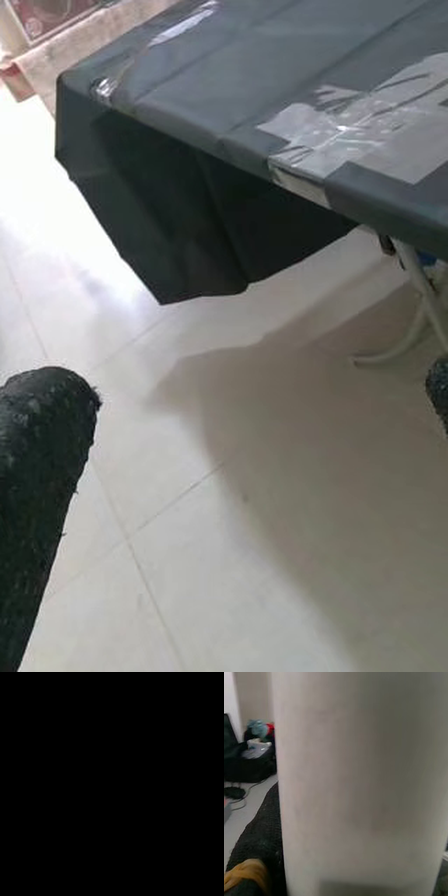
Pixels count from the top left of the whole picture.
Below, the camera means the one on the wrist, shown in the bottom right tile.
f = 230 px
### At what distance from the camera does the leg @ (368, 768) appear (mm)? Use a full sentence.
The depth of the leg @ (368, 768) is 48 millimeters.

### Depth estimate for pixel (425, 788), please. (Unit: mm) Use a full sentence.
The camera is separated from pixel (425, 788) by 49 millimeters.

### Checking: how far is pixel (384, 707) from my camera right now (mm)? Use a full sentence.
In camera coordinates, pixel (384, 707) has a depth of 43 millimeters.

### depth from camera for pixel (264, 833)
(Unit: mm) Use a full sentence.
Pixel (264, 833) sits 71 millimeters from the camera.

